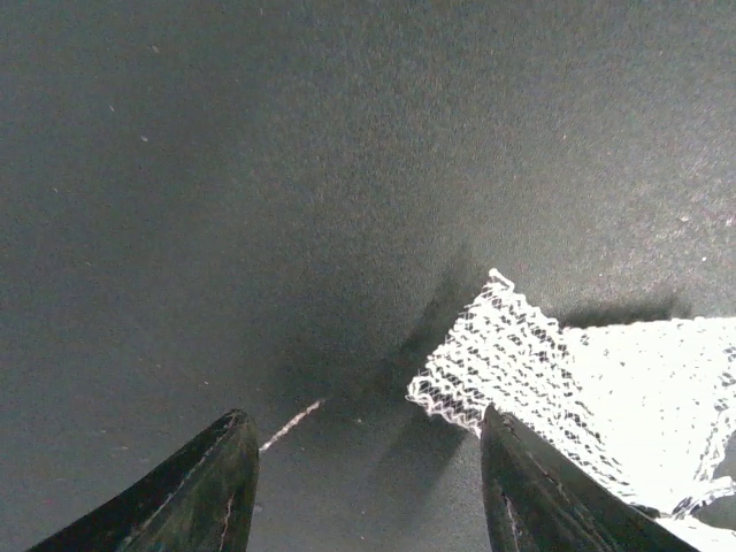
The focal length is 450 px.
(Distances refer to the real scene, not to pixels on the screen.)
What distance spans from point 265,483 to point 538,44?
0.120m

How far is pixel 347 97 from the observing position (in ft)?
0.325

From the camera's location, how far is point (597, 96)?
9.6 centimetres

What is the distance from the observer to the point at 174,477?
0.219 feet

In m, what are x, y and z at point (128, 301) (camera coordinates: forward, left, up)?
(0.108, 0.058, -0.005)

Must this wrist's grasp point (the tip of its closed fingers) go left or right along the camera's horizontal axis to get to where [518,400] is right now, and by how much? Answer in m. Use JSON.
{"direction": "right", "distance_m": 0.034}

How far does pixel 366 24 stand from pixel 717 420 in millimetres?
119

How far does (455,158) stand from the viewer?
100 millimetres

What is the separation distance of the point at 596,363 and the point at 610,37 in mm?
71

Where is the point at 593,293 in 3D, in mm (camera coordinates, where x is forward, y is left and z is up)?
(102, -51, -3)

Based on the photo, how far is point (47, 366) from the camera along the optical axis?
111 millimetres

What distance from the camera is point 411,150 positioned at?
3.93 inches

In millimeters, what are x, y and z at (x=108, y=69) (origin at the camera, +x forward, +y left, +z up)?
(101, 59, 47)

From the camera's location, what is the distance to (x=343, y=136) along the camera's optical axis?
3.94 inches

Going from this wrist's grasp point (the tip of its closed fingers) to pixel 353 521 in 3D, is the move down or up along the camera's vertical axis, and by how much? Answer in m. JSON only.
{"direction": "down", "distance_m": 0.028}

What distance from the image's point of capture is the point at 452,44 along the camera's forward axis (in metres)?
0.096

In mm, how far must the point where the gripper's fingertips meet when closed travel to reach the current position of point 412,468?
22

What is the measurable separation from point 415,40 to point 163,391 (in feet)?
0.329

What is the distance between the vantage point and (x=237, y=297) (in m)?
0.106

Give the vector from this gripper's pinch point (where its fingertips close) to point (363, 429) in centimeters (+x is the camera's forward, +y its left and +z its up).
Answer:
(1.4, 0.2, -0.3)

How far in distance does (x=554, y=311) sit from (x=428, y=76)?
0.195ft

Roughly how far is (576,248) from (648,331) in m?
0.025
